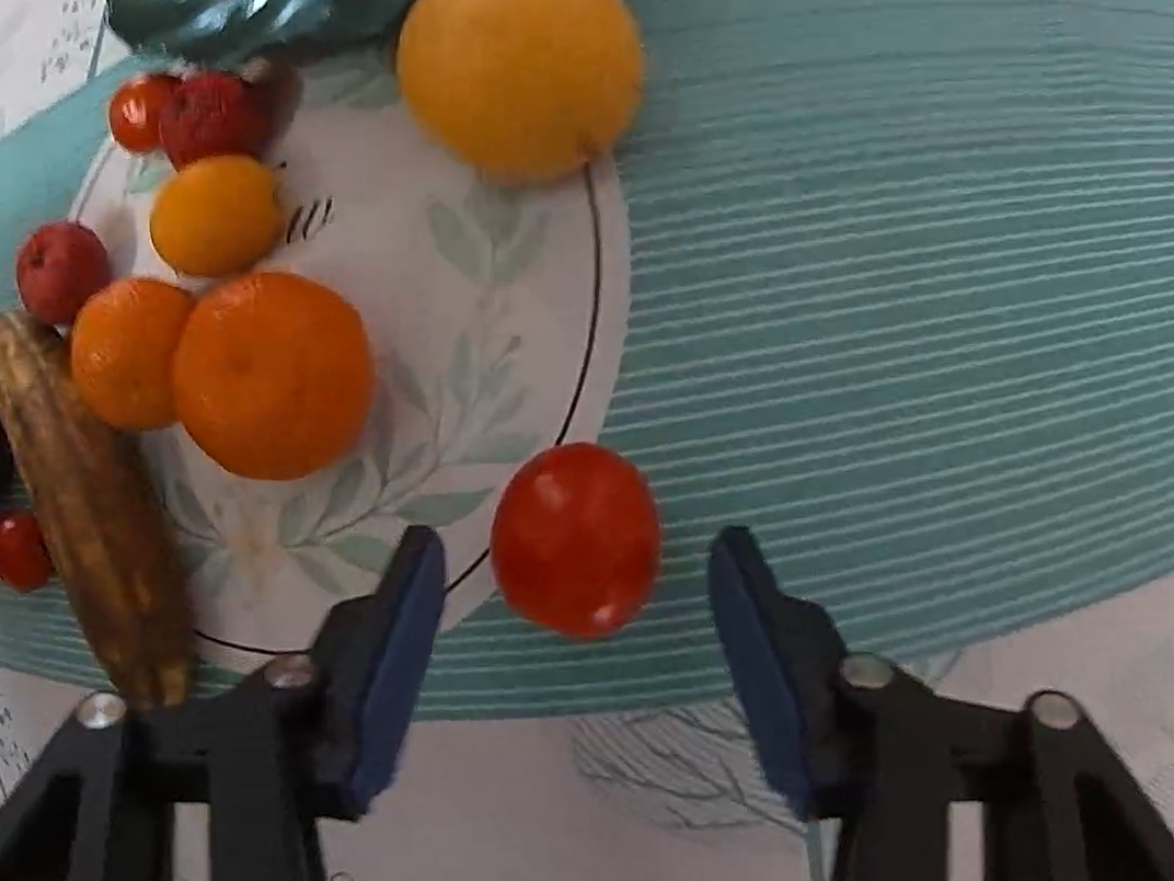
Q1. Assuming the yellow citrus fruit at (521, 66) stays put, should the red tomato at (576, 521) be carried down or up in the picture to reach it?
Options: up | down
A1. up

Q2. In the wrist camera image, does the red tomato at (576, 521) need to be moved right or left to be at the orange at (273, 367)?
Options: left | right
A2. left

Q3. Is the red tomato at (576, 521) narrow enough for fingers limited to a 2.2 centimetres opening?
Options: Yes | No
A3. No

